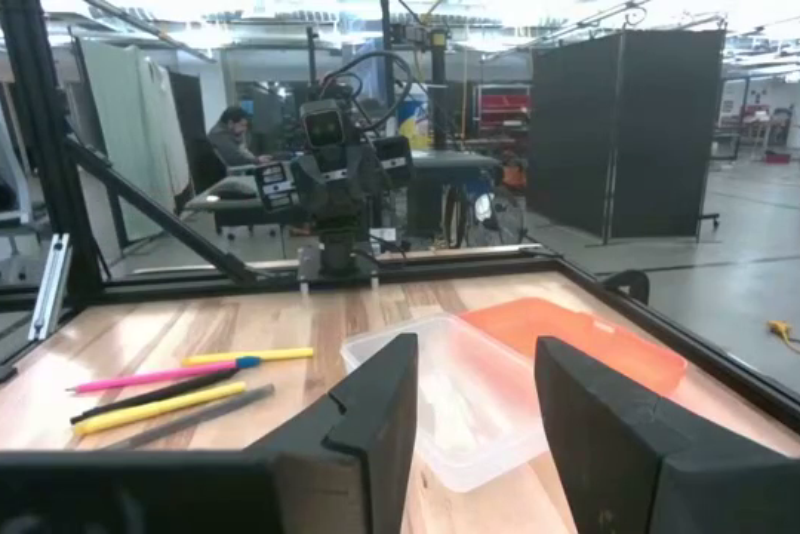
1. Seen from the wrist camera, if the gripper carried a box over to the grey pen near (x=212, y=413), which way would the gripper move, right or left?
left
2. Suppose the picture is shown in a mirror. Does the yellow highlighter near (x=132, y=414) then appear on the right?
yes
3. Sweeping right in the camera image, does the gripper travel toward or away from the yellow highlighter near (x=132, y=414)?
away from
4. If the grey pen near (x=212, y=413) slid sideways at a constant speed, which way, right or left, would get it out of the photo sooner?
left
